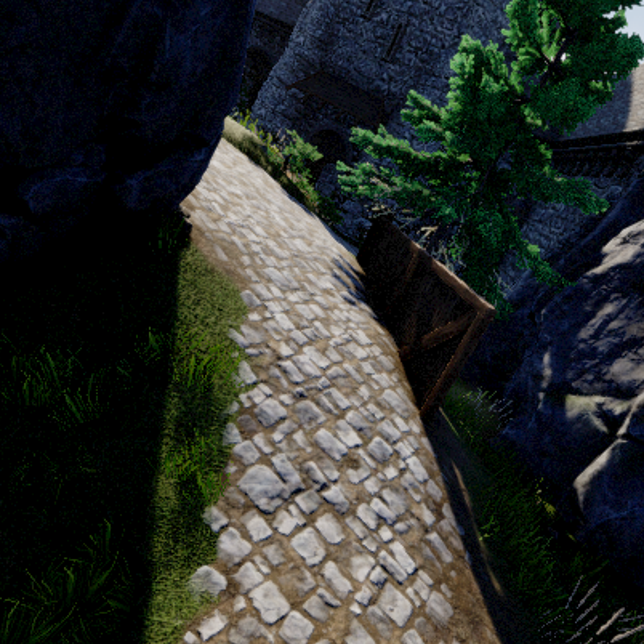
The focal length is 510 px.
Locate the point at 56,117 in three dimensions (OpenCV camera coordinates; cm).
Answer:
(-222, -169, 468)

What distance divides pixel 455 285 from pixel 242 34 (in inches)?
180

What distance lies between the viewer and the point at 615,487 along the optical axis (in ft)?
28.7

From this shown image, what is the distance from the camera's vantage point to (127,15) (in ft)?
14.3

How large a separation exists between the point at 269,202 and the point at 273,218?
0.95 m

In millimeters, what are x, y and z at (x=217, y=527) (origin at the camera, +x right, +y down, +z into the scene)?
(-978, 1941, 4720)

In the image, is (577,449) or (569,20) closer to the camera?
(577,449)

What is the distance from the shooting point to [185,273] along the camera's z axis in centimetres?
696

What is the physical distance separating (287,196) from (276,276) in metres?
6.40

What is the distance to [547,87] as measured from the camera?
35.0 feet

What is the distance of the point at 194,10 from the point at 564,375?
9.66 m

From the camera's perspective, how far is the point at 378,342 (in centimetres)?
878

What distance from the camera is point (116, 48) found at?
449 centimetres

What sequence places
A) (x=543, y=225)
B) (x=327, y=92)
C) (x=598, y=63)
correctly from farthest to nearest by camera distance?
(x=327, y=92)
(x=543, y=225)
(x=598, y=63)

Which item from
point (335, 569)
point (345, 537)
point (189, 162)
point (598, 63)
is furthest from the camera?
point (598, 63)

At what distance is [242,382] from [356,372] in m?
2.15

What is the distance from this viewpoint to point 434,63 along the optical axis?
25.4 meters

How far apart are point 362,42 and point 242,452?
27.3m

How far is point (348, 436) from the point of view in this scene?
6.30 m

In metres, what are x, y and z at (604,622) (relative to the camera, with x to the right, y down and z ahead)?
(4.10, 4.36, 6.80)

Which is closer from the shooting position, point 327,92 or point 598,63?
point 598,63

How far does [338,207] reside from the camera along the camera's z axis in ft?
94.0

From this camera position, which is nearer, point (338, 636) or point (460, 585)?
point (338, 636)
